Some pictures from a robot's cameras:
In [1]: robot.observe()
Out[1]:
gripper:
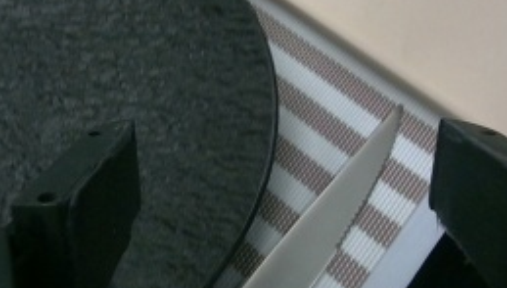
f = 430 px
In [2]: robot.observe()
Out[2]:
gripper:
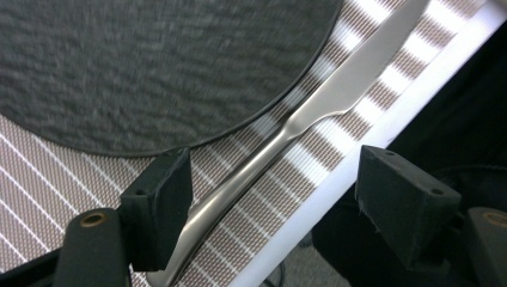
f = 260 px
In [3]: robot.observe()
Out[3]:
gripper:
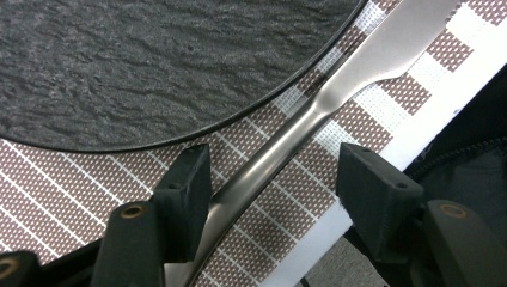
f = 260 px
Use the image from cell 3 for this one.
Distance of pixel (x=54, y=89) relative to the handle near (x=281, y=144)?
Approximately 88 millimeters.
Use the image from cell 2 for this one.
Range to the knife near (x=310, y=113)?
Approximately 144 millimeters.
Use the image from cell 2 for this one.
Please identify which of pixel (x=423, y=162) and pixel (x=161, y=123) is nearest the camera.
Pixel (x=161, y=123).
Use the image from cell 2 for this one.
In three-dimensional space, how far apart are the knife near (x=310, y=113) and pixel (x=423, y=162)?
Approximately 161 millimeters.
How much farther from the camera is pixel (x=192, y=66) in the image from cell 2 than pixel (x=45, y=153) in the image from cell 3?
23 millimeters.
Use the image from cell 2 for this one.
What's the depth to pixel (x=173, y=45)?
Approximately 138 millimeters.
